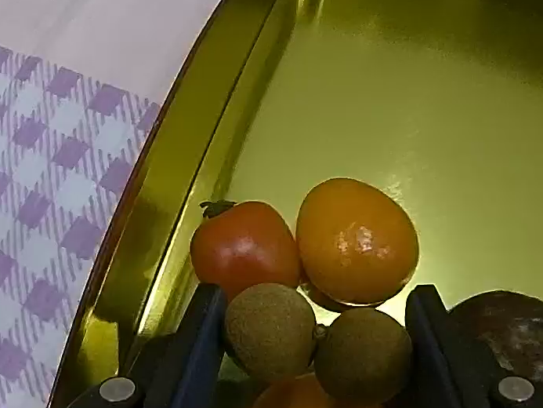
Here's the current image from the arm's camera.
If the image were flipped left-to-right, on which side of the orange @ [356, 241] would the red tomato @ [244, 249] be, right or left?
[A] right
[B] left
[A]
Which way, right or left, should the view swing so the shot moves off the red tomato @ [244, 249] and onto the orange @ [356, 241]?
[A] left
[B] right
[B]
